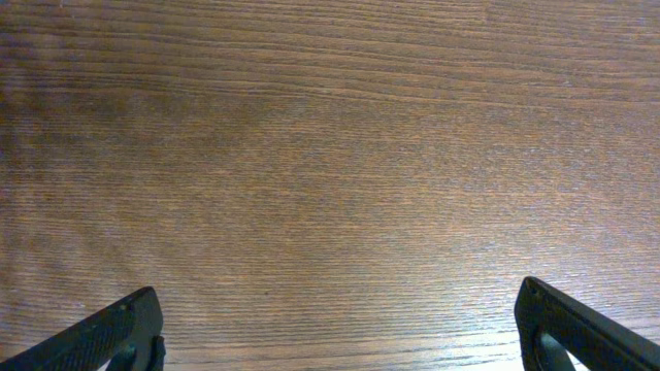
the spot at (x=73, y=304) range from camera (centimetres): 18.3
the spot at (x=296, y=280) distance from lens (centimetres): 19.2
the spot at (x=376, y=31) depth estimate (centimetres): 19.9
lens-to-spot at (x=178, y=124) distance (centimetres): 19.0
